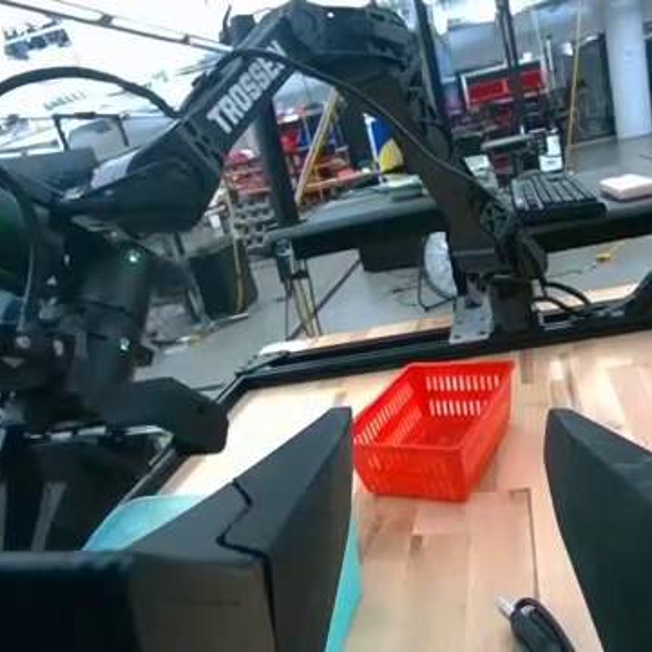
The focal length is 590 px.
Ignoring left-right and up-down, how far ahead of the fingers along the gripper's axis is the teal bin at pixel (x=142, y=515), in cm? 18.0
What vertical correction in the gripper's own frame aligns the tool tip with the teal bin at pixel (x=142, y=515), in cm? down by 15.7
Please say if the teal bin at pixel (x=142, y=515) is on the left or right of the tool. left
